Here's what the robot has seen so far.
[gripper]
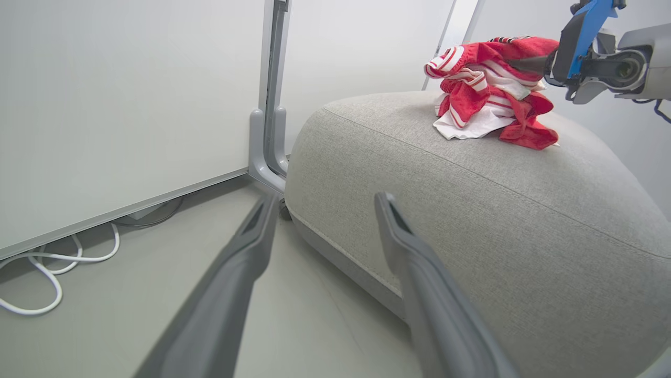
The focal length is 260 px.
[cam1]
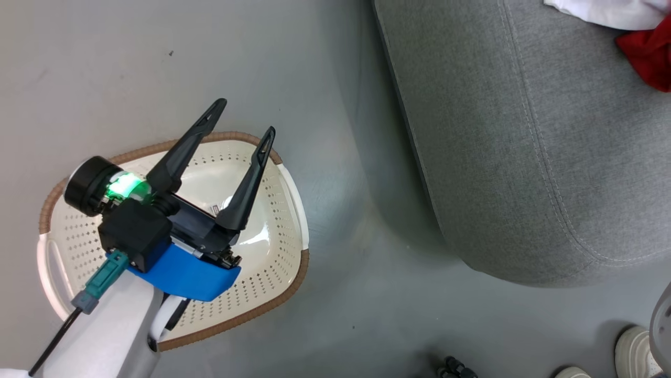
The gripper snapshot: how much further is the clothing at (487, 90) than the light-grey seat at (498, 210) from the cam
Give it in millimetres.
64 millimeters
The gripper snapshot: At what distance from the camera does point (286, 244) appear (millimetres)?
596 millimeters
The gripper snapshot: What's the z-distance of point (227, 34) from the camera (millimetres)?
497 millimeters
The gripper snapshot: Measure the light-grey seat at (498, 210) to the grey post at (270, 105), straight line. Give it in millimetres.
581 millimeters
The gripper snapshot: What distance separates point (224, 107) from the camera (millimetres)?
567 millimeters
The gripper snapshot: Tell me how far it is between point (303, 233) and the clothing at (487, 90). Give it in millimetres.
413 millimeters
